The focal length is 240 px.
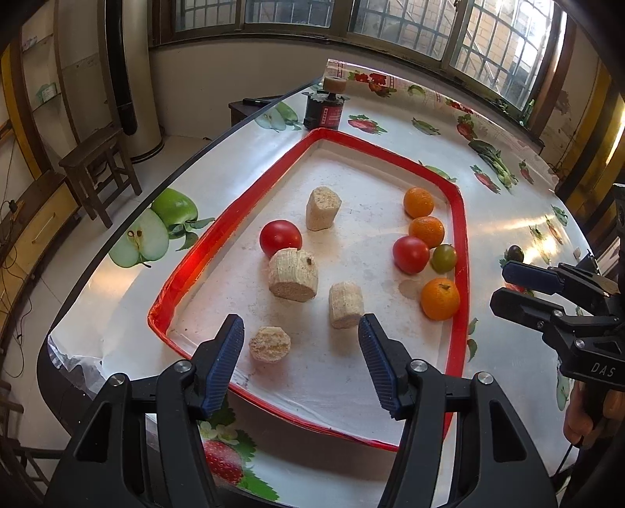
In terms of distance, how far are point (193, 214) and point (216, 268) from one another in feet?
0.208

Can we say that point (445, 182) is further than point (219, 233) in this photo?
Yes

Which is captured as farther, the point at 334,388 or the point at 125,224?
the point at 125,224

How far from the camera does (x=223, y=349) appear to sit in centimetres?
8.8

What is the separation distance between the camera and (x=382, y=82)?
426 millimetres

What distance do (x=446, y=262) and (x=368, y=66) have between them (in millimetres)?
1308

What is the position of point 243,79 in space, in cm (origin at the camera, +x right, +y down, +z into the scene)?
(-36.2, -112.9, 120.8)

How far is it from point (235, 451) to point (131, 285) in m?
0.141

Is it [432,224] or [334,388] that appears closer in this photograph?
[334,388]

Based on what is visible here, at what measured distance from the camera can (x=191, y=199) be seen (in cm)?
21.0

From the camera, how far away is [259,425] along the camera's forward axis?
0.120 meters

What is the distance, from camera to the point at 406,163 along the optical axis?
27.3 centimetres

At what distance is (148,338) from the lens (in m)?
0.139

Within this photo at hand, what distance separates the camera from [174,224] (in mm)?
193

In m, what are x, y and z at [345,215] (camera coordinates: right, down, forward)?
(0.044, -0.040, 0.233)

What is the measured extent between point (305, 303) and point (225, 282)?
6.2cm

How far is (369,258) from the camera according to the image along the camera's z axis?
20.5 centimetres

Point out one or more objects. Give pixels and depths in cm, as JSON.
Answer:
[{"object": "red-rimmed tray", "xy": [460, 219], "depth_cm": 22.9}]
